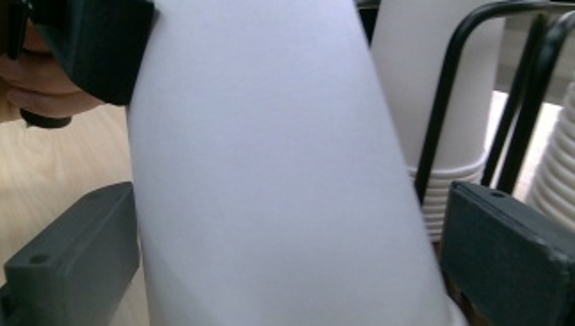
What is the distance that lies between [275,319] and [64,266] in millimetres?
40

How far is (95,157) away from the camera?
0.33 metres

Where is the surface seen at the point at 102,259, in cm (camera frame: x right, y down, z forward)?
(-4.2, 2.2, 8.4)

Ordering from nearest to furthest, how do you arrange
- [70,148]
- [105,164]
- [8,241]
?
1. [8,241]
2. [105,164]
3. [70,148]

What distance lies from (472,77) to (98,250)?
0.17 m

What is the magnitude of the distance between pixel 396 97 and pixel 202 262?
0.16 metres

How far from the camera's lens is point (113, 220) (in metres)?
0.09

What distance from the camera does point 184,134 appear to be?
5.9 centimetres

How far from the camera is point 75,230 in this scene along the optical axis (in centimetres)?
7.9

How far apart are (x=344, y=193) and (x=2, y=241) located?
0.25 metres

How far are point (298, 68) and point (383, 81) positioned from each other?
0.15m

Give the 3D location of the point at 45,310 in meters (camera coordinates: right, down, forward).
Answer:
(-0.045, 0.028, 0.068)

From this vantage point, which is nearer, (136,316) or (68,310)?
(68,310)

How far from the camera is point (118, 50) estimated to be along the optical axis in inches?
2.39

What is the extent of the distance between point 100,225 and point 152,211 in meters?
0.03

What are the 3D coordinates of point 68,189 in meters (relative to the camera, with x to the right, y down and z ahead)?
(-0.167, 0.020, 0.281)

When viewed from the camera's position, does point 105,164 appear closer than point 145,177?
No

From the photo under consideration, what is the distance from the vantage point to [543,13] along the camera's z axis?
0.17m

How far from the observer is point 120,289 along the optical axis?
0.09m

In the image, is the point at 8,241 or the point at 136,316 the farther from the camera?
the point at 8,241

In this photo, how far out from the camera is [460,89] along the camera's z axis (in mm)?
184

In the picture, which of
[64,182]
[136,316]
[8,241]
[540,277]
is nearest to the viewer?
[540,277]

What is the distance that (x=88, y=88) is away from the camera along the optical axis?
0.06 m
